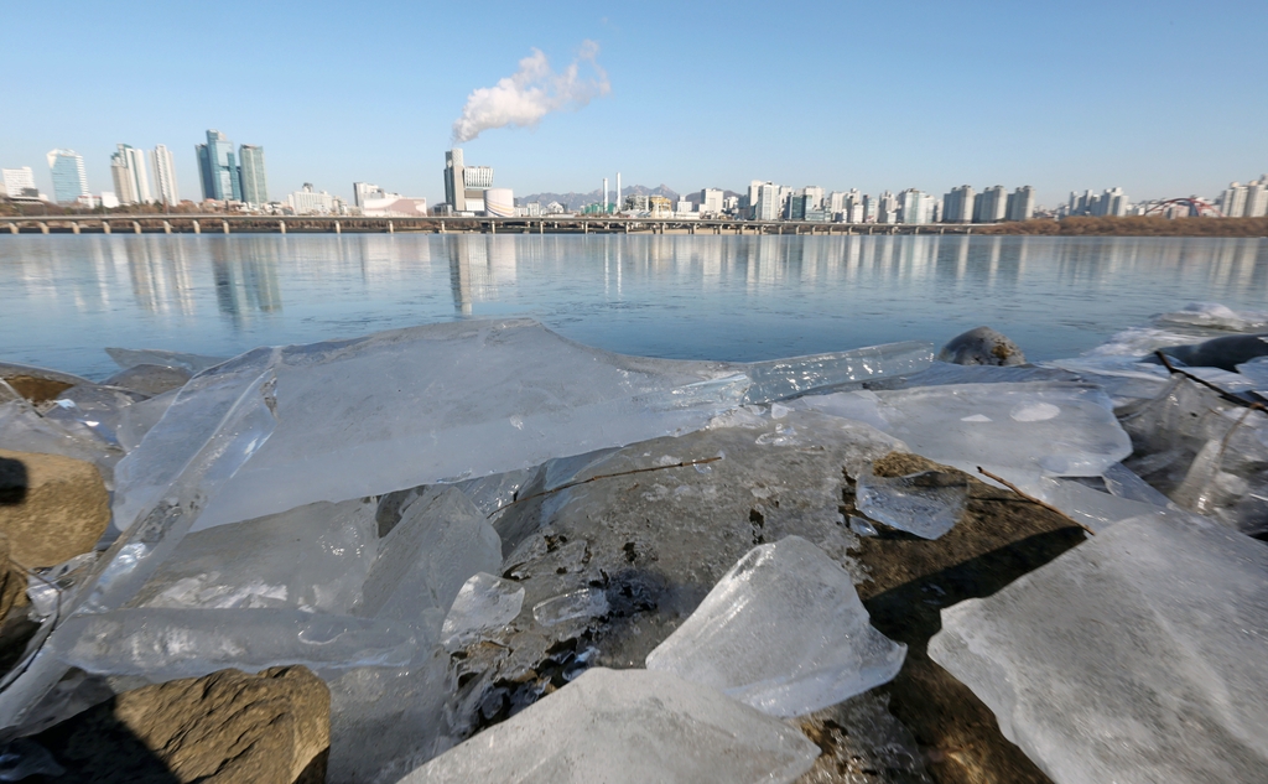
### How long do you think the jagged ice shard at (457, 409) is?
0.965 m.

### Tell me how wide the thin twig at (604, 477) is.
0.004 m.

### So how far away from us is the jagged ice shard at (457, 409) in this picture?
0.765 m.

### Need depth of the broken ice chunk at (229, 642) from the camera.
0.503 m.

